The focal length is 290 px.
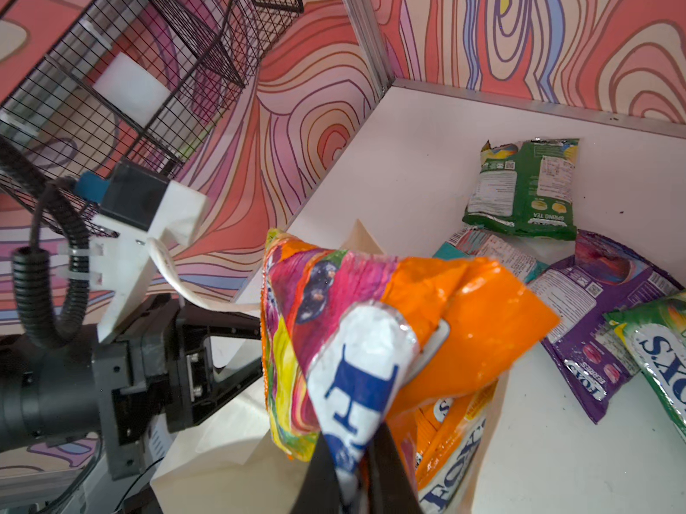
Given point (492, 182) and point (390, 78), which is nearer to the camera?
point (492, 182)

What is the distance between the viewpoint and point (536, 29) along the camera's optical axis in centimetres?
40.9

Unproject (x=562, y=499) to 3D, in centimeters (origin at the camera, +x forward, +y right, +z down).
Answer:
(28.1, 21.9, 22.5)

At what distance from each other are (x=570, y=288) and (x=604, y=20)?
0.32 meters

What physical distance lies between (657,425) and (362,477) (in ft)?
1.24

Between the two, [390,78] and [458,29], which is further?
[390,78]

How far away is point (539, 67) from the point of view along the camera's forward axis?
44.4 centimetres

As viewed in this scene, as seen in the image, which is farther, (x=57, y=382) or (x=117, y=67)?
(x=117, y=67)

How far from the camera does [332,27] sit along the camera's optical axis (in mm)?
560

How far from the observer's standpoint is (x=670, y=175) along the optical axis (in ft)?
1.14

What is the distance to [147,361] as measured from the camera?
0.504 feet

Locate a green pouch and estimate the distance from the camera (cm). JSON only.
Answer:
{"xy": [524, 190], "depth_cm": 38.8}

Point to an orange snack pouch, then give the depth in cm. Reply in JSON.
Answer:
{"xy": [446, 330], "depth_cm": 6.8}

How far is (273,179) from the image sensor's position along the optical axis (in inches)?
24.39

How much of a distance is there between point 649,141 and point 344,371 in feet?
1.76

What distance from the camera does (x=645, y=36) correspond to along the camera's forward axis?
1.112 ft

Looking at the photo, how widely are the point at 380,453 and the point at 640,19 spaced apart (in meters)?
0.53

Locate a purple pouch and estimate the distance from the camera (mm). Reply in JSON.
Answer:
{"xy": [597, 311], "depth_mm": 293}

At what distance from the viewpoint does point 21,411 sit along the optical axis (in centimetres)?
15.4

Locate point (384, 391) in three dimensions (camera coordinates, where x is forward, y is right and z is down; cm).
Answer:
(6.4, 0.9, 2.8)
